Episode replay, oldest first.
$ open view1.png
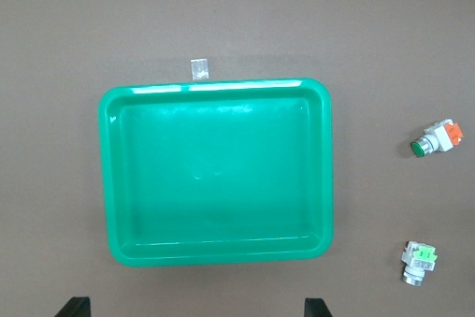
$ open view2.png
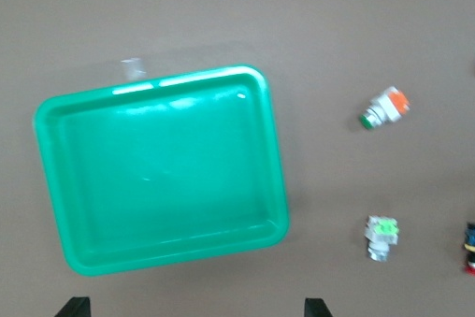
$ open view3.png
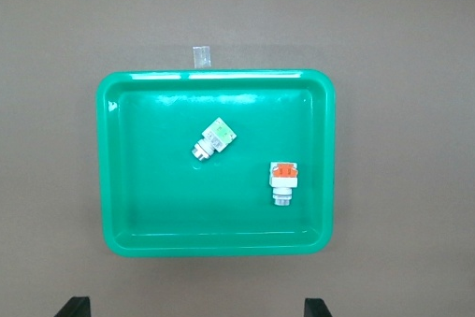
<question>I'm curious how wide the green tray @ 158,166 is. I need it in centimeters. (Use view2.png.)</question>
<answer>33.0 cm</answer>
